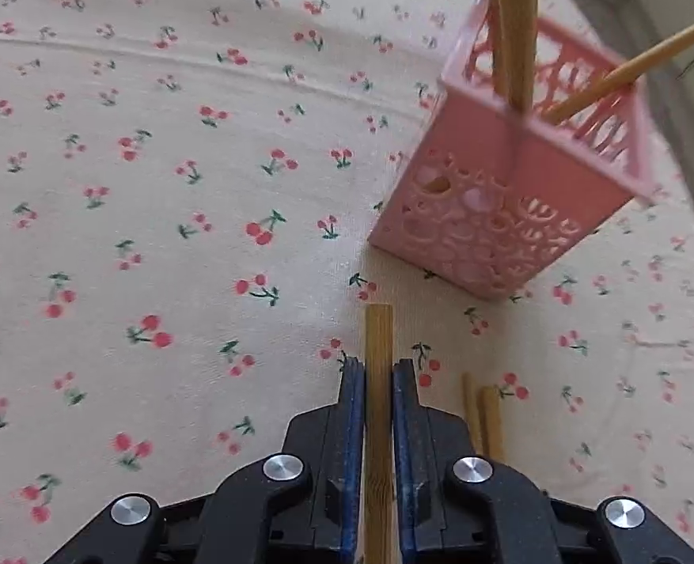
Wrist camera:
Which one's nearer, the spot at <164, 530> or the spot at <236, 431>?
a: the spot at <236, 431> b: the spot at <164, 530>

b

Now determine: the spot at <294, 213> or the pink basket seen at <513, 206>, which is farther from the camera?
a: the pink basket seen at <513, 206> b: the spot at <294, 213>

b

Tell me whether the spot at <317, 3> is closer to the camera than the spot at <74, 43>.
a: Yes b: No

b

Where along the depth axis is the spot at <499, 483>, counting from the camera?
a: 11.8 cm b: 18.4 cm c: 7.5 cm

c

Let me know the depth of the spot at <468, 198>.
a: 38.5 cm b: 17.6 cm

b

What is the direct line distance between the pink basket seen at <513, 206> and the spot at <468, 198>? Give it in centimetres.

1.7 cm.

